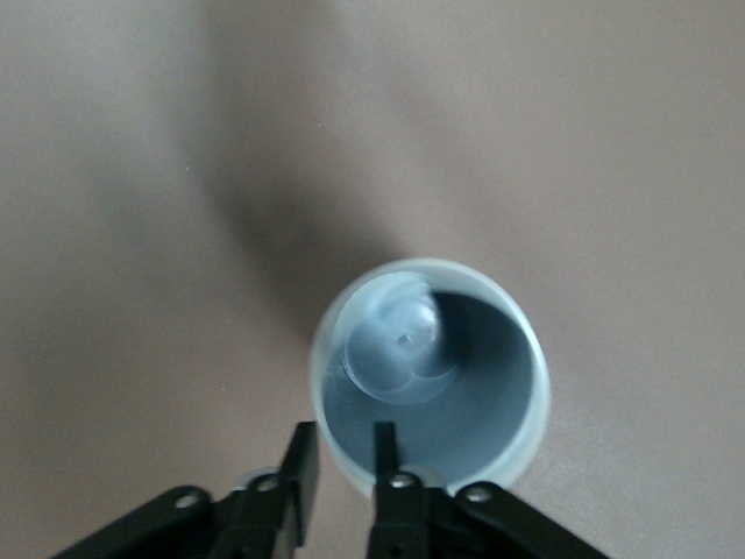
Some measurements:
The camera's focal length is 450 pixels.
Give the distance from the end effector fingertips to the cup @ column 466, row 383. In cm, please. Roughly is fine. Answer: 8 centimetres
